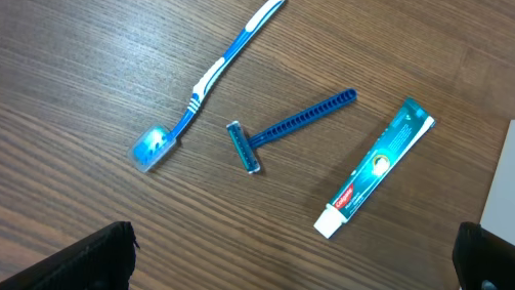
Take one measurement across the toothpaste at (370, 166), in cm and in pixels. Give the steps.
Real span ≈ 14.1 cm
Edge pixels: (316, 228), (422, 109)
Apparent span = √((422 - 316)² + (228 - 109)²) = 159 px
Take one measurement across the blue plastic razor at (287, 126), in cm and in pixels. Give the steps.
Real span ≈ 11.2 cm
Edge pixels: (236, 150), (356, 95)
Apparent span = √((356 - 236)² + (150 - 95)²) = 132 px
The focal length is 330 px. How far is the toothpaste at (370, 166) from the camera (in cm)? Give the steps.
Distance from the camera = focal length · real span / apparent span = 330 · 14.1 / 159 = 29.3 cm
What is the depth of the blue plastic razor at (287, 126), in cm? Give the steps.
Distance from the camera = focal length · real span / apparent span = 330 · 11.2 / 132 = 28.0 cm
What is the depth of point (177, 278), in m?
0.266
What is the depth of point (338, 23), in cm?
30.2
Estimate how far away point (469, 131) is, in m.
0.313
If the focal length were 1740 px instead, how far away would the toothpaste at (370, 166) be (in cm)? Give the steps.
Distance from the camera = focal length · real span / apparent span = 1740 · 14.1 / 159 = 154.3 cm
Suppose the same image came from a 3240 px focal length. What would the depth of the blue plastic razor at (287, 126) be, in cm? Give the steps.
Distance from the camera = focal length · real span / apparent span = 3240 · 11.2 / 132 = 274.9 cm
